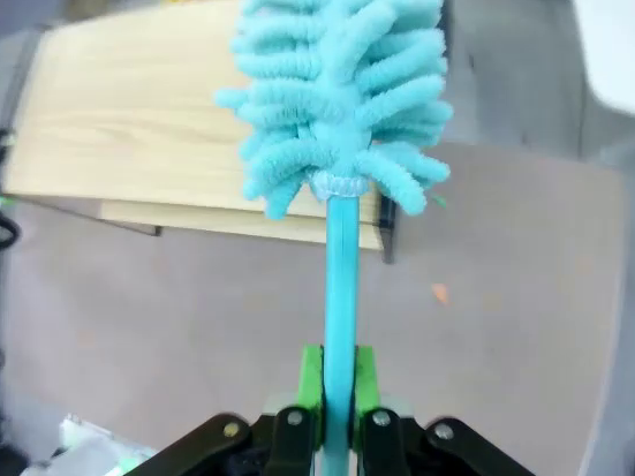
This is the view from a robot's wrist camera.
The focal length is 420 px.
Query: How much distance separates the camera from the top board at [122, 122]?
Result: 13.2 inches.
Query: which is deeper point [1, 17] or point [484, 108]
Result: Point [1, 17].
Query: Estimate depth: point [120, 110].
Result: 13.3 inches.
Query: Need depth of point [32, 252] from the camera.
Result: 29.4 inches.
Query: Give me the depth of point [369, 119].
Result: 4.2 inches.
